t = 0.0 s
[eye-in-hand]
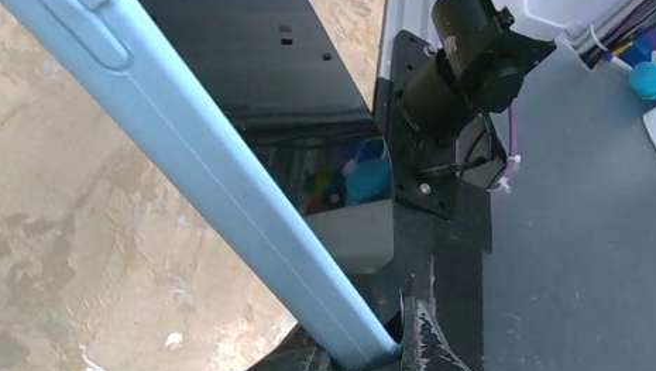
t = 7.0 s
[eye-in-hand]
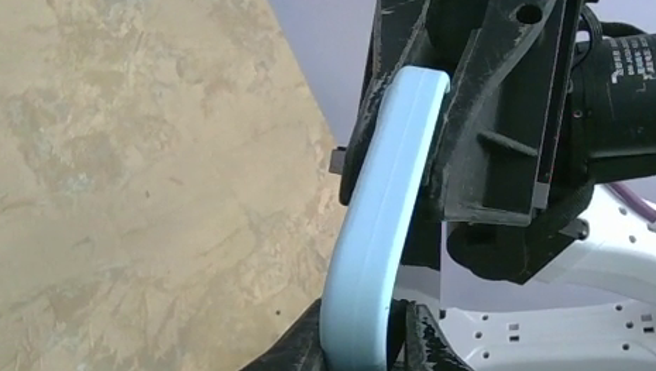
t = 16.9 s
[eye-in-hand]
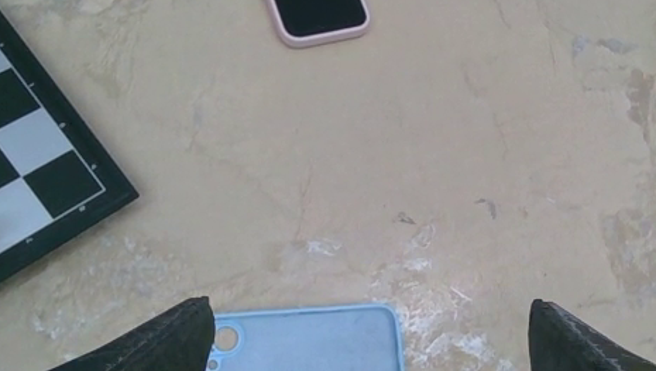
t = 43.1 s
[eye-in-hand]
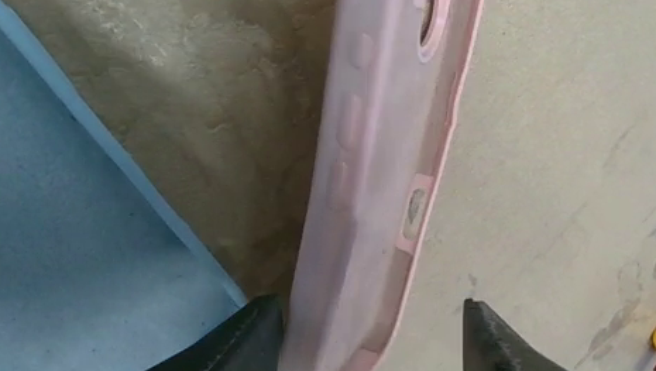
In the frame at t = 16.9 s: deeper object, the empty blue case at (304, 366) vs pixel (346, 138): Pixel (346, 138)
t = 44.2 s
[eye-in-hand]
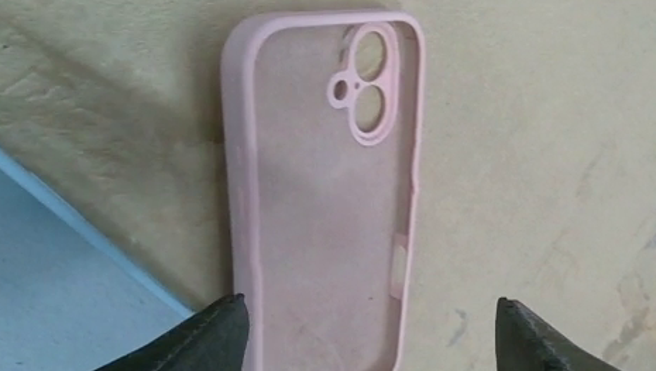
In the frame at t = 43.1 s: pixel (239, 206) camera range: 16.7 cm
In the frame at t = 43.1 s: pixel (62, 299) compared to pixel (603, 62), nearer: Pixel (62, 299)
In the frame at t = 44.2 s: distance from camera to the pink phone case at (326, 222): 21.8 cm
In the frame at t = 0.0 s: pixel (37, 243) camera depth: 34.6 cm
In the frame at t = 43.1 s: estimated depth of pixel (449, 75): 18.3 cm
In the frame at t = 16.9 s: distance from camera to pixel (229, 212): 44.3 cm
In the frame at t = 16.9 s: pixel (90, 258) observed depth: 42.0 cm
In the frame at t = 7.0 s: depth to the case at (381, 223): 11.9 cm
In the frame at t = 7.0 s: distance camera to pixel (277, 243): 62.4 cm
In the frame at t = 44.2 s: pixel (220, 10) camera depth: 17.4 cm
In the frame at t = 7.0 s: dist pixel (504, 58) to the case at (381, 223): 7.2 cm
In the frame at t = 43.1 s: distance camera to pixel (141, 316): 16.0 cm
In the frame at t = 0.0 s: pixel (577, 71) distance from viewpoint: 74.6 cm
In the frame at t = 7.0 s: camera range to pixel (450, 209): 14.1 cm
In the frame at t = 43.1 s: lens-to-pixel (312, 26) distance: 15.6 cm
